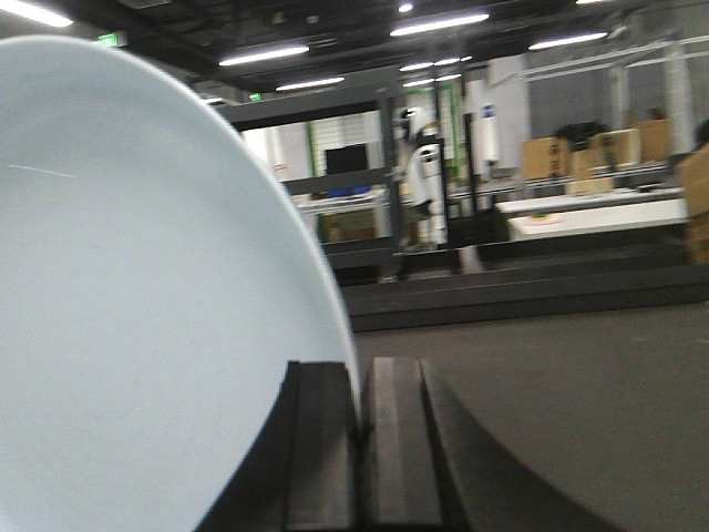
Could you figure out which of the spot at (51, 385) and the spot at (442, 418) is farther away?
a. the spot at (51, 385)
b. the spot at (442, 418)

a.

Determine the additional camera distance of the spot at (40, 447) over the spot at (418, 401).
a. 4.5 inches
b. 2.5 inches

b.

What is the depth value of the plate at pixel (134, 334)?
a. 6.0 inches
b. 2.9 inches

a.

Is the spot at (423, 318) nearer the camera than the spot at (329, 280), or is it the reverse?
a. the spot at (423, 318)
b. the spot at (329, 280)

b.

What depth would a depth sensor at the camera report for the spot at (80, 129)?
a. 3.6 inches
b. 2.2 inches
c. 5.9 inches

c.

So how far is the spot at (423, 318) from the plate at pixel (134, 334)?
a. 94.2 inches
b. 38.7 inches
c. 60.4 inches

b.

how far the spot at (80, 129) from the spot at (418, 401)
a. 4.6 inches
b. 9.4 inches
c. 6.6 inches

a.

